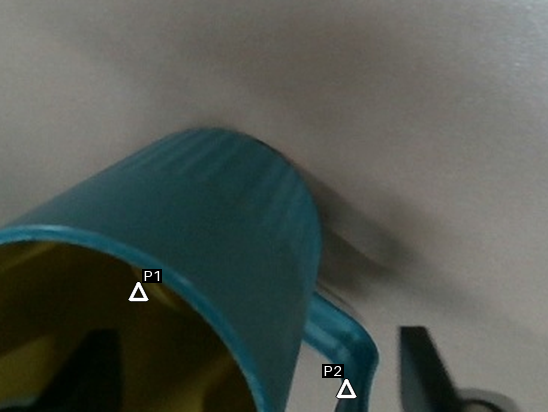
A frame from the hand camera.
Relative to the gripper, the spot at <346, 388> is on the right.
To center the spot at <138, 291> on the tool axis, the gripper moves 4.3 centimeters to the left and 0.3 centimeters up.
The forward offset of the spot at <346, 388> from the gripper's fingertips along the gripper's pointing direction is 3.0 centimeters.
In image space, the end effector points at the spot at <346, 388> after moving down.
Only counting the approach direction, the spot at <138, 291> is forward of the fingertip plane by 3.3 centimeters.
